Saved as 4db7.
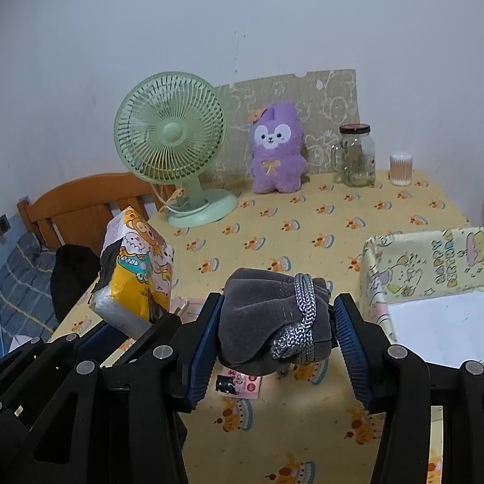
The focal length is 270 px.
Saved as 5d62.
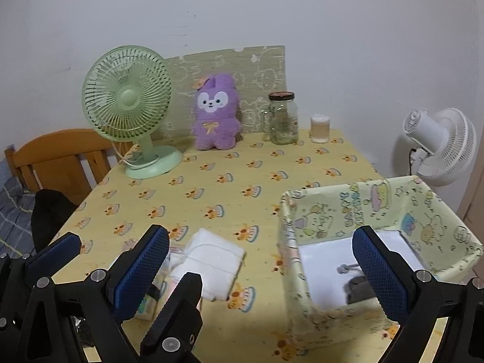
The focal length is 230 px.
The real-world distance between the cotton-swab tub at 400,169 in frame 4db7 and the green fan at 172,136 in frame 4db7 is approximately 19.1 inches.
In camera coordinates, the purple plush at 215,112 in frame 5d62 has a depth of 23.5 inches.
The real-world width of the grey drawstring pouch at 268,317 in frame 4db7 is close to 1.8 inches.
